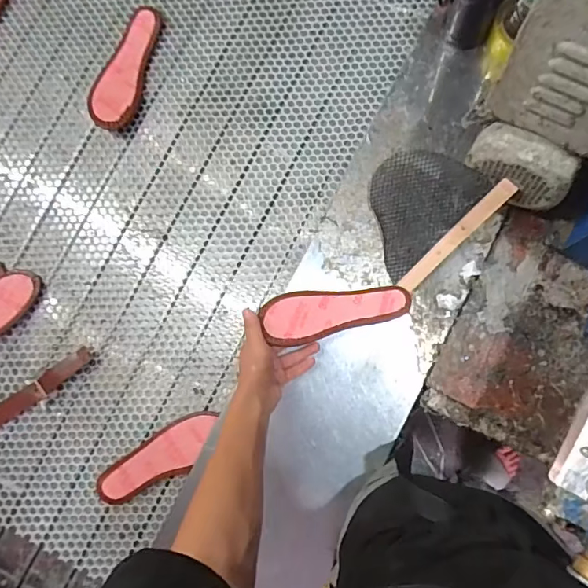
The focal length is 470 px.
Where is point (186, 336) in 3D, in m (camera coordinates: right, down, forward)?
(-0.172, 0.070, 0.782)

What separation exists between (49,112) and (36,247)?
23.3cm

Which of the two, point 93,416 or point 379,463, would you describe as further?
point 93,416

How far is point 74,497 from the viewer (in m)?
0.76

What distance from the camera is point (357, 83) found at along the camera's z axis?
80.2 centimetres

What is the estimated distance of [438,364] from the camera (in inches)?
26.16

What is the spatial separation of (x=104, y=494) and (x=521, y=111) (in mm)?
778

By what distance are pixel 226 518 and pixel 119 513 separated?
14.86 inches

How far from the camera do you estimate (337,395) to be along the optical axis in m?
0.70

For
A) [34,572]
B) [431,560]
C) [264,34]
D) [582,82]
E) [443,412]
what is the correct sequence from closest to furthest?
[431,560], [582,82], [443,412], [34,572], [264,34]

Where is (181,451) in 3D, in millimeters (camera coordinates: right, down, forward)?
(-168, 239, 725)

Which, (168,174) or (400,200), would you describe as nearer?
(400,200)

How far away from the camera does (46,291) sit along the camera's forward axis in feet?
2.61

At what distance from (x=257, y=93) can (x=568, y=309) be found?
0.61 metres

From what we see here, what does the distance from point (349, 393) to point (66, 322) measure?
466 mm

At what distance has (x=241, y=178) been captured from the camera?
80.0 centimetres

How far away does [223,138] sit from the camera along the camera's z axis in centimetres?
80.9

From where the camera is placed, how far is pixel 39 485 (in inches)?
29.89

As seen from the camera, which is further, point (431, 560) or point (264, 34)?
point (264, 34)

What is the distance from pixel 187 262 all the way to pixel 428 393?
43.6 centimetres

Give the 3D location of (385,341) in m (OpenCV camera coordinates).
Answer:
(0.138, 0.071, 0.691)

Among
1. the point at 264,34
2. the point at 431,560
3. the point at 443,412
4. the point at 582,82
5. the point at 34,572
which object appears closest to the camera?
the point at 431,560

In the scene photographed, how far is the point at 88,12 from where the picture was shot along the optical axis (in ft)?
2.82
